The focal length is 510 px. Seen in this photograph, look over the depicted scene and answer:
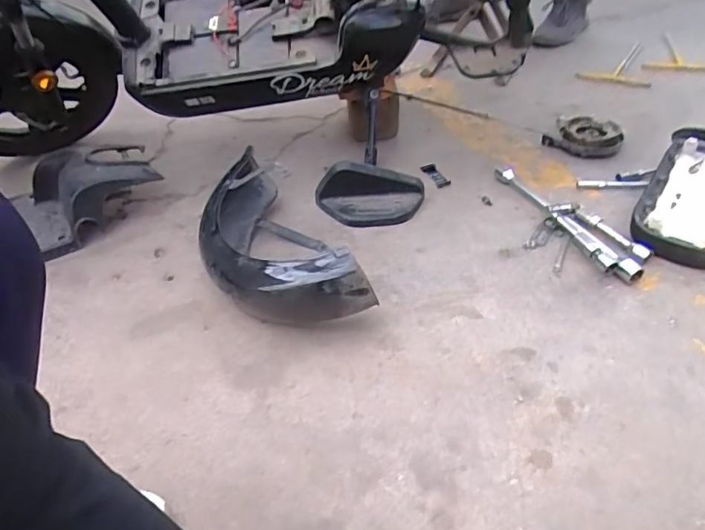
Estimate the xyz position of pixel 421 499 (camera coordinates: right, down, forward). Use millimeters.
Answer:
(76, 260, 563)

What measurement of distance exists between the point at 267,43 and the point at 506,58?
44.4cm

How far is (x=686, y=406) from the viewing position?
625 mm

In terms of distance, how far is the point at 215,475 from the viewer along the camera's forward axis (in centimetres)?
59.8

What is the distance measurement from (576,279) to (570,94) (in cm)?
72.6

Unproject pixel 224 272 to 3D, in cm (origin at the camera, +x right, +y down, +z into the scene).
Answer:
(-18.3, 1.1, 72.7)

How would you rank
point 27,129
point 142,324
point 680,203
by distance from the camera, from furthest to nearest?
point 27,129, point 680,203, point 142,324

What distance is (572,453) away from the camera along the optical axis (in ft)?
1.94

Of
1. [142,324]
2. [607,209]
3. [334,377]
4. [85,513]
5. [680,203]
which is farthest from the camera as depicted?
[607,209]

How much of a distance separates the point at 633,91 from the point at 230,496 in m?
1.36

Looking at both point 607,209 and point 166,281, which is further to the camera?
point 607,209

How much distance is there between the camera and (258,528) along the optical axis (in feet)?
1.80

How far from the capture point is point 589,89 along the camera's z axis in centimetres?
133.2

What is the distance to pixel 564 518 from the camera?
0.54m

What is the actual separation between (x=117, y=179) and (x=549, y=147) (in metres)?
0.87

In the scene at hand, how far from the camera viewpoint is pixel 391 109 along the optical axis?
43.70 inches

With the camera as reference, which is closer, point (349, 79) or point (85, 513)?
point (85, 513)

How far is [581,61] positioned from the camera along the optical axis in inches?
54.78

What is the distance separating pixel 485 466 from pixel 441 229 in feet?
1.46

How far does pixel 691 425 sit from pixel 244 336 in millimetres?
586

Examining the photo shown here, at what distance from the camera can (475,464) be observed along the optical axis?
23.18 inches

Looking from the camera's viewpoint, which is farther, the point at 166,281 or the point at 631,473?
the point at 166,281

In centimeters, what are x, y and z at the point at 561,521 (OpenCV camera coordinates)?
(22.2, 27.2, 53.8)
